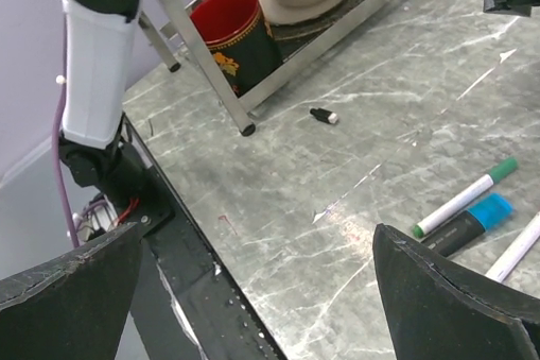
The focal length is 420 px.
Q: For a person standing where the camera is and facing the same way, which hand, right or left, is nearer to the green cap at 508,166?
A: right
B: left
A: A
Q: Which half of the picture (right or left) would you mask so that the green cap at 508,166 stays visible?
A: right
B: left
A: B
